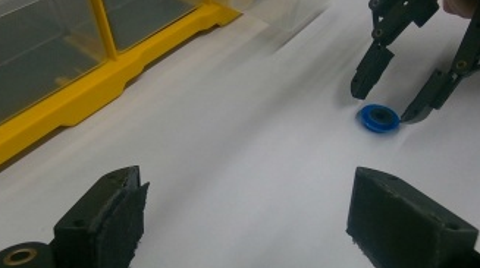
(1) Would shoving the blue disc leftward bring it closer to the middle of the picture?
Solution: yes
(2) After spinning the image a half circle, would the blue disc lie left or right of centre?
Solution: left
